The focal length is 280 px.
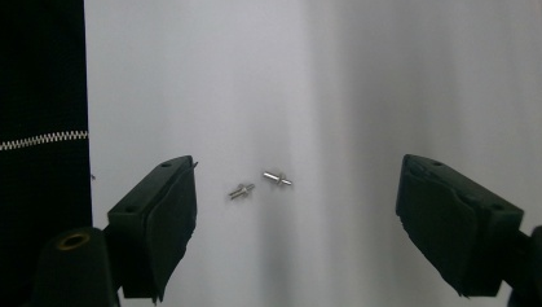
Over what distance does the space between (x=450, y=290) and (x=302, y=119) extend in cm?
13.9

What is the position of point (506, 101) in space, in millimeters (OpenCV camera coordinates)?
(148, -32, 175)

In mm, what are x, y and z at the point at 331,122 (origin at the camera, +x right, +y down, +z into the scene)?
(38, -19, 173)

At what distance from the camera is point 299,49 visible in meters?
0.174

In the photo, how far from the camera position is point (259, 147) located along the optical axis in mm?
172

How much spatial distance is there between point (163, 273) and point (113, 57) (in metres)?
0.152

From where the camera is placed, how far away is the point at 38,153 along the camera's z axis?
0.565 ft

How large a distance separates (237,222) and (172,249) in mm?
95

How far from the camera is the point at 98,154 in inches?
6.69

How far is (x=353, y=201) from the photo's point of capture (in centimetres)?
17.2

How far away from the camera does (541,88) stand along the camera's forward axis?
6.90 inches

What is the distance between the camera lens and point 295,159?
0.172 metres

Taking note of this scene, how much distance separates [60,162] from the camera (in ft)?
0.564

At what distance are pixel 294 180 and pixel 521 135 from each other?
14.5 cm
